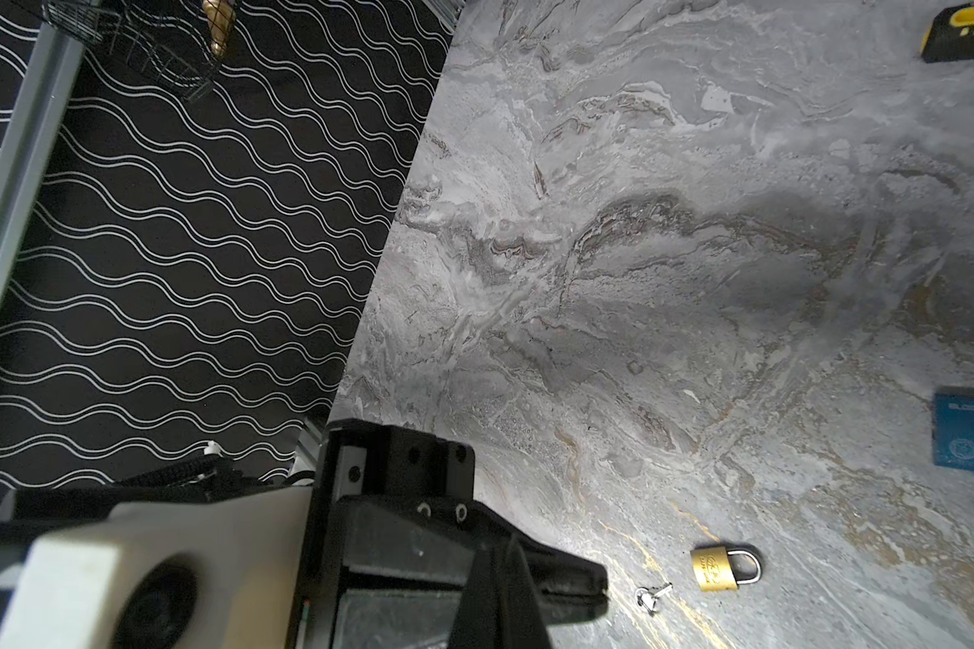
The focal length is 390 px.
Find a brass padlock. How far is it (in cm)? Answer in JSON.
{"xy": [714, 573], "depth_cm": 27.0}
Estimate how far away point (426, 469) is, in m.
0.174
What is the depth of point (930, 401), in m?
0.231
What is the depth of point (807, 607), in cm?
24.5
